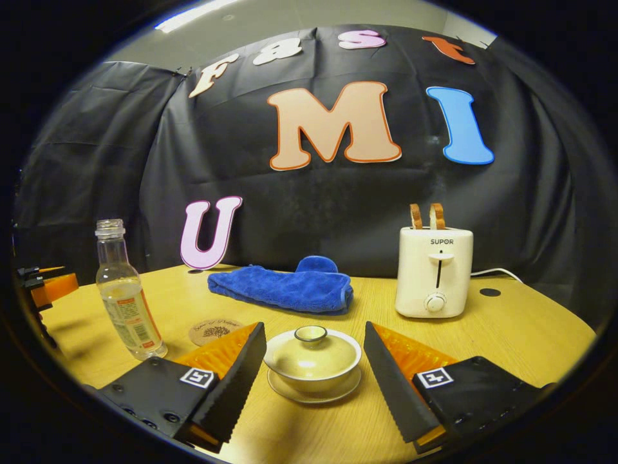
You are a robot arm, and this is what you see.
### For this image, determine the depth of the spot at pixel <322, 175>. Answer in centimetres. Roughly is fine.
59 centimetres

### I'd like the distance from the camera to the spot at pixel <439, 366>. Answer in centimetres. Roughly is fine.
7 centimetres

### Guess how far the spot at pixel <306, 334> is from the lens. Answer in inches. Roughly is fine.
6 inches

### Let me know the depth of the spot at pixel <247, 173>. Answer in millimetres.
681 millimetres

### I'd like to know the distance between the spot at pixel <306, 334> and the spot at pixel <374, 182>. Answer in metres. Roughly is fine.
0.51 metres

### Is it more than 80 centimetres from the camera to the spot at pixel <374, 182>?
no

